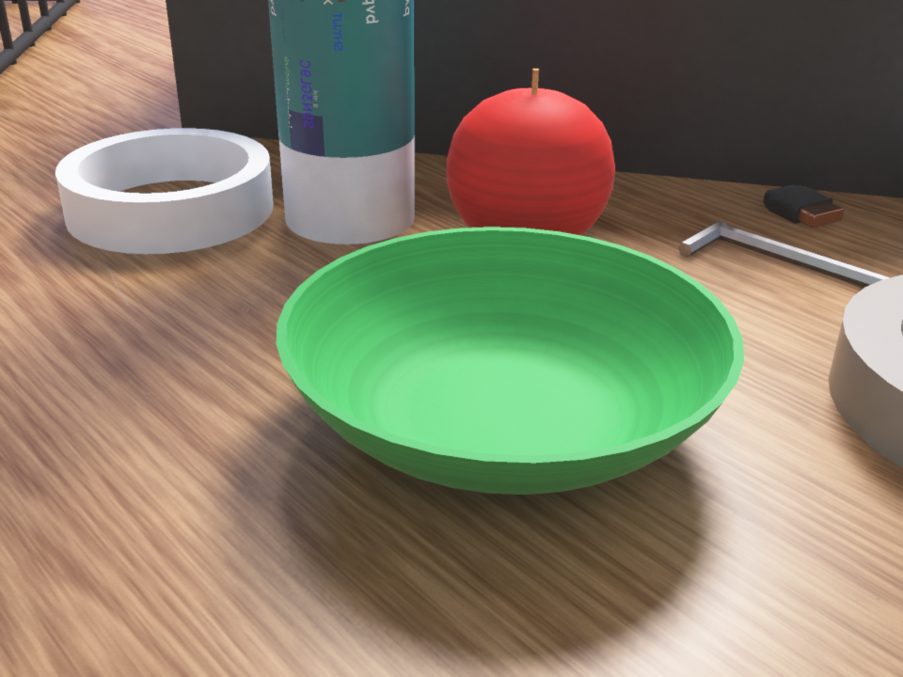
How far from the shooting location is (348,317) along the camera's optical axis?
0.339 m

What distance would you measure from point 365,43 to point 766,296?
0.624ft

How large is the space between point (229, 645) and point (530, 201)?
0.219 meters

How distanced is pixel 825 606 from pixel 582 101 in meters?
0.315

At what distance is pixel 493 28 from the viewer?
497mm

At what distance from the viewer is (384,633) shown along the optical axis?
24.6 cm

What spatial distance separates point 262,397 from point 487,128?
0.146 metres

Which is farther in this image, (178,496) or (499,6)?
(499,6)

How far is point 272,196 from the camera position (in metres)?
0.471

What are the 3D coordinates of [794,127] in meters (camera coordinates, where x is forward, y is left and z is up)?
(0.488, -0.168, 0.104)

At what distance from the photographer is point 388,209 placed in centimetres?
43.8

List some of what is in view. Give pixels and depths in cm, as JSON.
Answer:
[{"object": "plug", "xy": [802, 206], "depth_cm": 46.0}, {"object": "hex key", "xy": [779, 253], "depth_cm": 42.9}]

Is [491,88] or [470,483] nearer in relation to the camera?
[470,483]

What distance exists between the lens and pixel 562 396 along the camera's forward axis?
330 mm

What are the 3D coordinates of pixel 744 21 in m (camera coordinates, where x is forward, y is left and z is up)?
(0.469, -0.138, 0.150)

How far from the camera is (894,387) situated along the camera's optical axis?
301 millimetres

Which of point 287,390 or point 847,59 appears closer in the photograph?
point 287,390

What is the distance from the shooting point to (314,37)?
1.292 ft
